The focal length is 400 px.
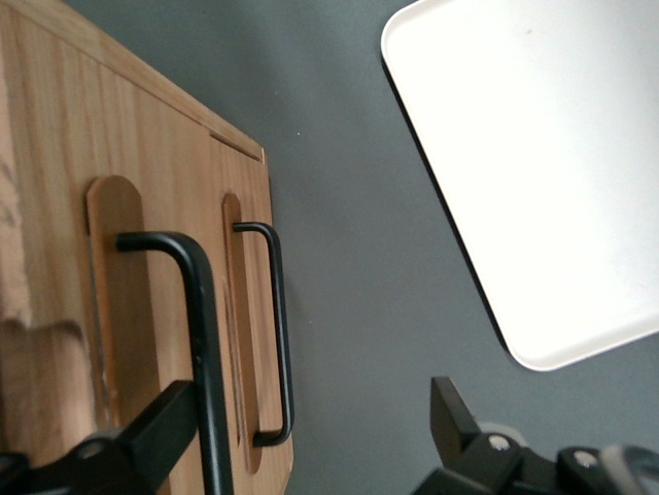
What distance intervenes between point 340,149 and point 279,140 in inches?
2.55

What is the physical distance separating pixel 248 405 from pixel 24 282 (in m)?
0.200

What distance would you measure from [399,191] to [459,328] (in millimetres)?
156

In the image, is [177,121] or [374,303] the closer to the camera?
[177,121]

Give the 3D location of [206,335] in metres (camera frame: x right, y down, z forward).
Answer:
(-0.047, 0.032, 0.146)

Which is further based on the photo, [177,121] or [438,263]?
[438,263]

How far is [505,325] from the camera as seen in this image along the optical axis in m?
0.408

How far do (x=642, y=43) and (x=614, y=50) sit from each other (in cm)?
2.5

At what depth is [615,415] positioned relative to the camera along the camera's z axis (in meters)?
0.403

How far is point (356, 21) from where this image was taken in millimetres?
402

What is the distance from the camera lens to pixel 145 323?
16.2 cm

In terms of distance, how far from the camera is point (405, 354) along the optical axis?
0.421 meters

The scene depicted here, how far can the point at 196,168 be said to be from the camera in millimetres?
232

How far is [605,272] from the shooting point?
1.294 feet

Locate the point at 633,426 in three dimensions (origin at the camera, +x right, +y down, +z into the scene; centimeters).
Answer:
(30.6, 18.2, 40.2)

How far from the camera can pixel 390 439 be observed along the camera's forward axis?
0.429 meters

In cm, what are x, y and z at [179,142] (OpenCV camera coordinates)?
(-8.3, -5.7, 21.3)

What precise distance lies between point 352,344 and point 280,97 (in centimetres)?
27.3

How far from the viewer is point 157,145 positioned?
0.188 m

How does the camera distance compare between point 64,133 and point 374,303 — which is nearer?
point 64,133

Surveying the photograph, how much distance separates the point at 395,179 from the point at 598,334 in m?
0.259

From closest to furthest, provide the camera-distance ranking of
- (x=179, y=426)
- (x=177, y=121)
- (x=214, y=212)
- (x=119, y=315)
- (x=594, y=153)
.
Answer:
(x=179, y=426)
(x=119, y=315)
(x=177, y=121)
(x=214, y=212)
(x=594, y=153)

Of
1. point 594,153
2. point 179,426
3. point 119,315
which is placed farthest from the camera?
point 594,153
